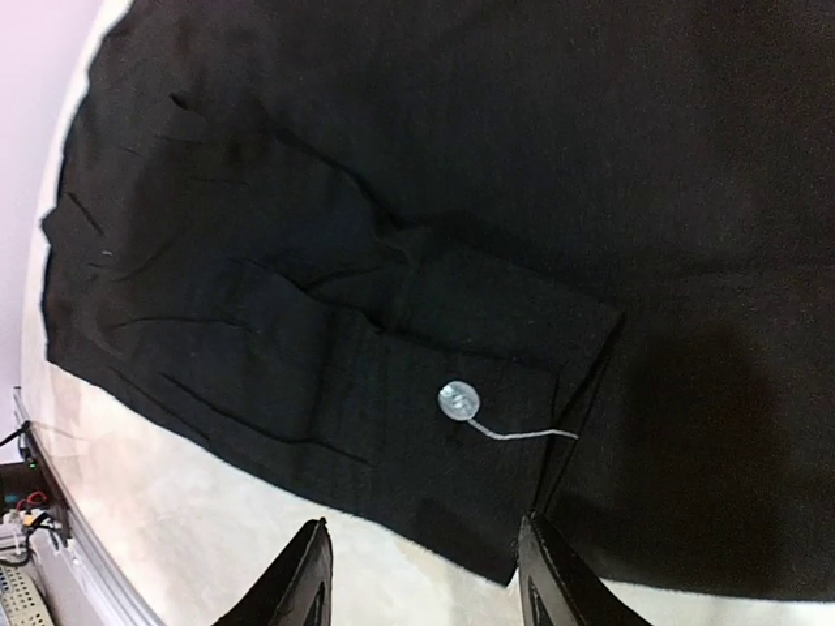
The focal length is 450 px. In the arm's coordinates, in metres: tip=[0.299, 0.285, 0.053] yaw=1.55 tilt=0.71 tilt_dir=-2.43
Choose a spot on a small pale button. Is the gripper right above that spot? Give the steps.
Small pale button: at (459, 401)
Spot straight below the gripper: (486, 492)
Gap right in the image: about -0.010 m
Gap up in the image: about 0.028 m
Image right, in the arm's axes = (cos(yaw), sin(yaw)) = (cos(1.55), sin(1.55)) = (0.021, 1.000)
Image up, in the arm's axes = (-sin(yaw), cos(yaw)) = (-1.000, 0.021)
Move = gap right * image right + gap up * image up = -0.010 * (0.021, 1.000) + 0.028 * (-1.000, 0.021) = (-0.028, -0.009) m
Target = tip + move = (0.299, 0.285) + (-0.028, -0.009) = (0.271, 0.276) m
Distance to move = sqrt((-0.028)^2 + (-0.009)^2) = 0.029 m
Lined up (within 0.02 m)? 0.029 >= 0.02, so no
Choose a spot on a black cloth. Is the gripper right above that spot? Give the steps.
Black cloth: at (334, 209)
Spot straight below the gripper: (486, 492)
Gap right in the image: about -0.058 m
Gap up in the image: about 0.096 m
Image right, in the arm's axes = (cos(yaw), sin(yaw)) = (cos(1.55), sin(1.55)) = (0.021, 1.000)
Image up, in the arm's axes = (-sin(yaw), cos(yaw)) = (-1.000, 0.021)
Move = gap right * image right + gap up * image up = -0.058 * (0.021, 1.000) + 0.096 * (-1.000, 0.021) = (-0.097, -0.056) m
Target = tip + move = (0.299, 0.285) + (-0.097, -0.056) = (0.202, 0.229) m
Distance to move = sqrt((-0.097)^2 + (-0.056)^2) = 0.112 m
Lined up (within 0.02 m)? 0.112 >= 0.02, so no
